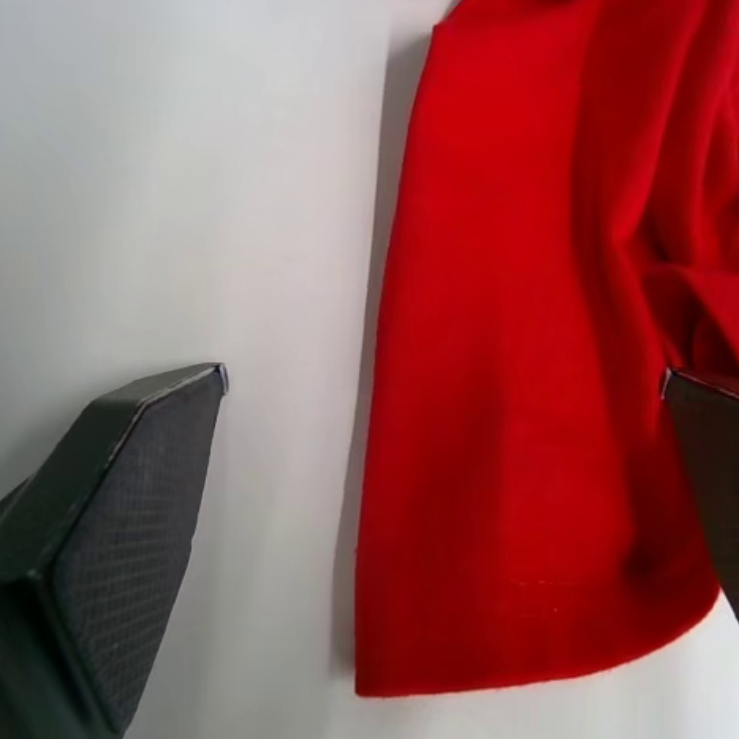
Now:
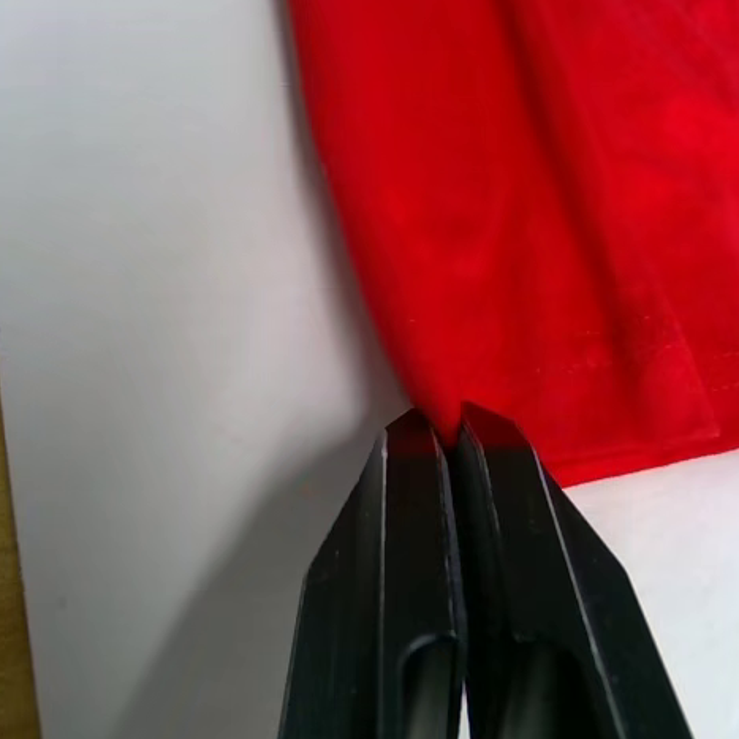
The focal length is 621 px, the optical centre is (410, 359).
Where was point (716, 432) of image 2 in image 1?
out of view
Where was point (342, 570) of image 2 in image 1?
on the gripper
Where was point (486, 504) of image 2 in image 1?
on the gripper
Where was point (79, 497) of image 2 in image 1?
out of view
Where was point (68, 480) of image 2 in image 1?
out of view
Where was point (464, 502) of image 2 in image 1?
on the gripper
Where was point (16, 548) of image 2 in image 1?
out of view
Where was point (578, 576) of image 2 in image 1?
on the gripper
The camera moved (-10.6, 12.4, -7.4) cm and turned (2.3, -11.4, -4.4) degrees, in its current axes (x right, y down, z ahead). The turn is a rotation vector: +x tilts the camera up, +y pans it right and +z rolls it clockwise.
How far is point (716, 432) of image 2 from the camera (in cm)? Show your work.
In image 1: out of view, so can't triangulate
Estimated depth ≈ 11.4 cm
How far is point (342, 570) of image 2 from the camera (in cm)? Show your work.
In image 1: it moves with the camera, so can't triangulate
Estimated depth ≈ 6.4 cm
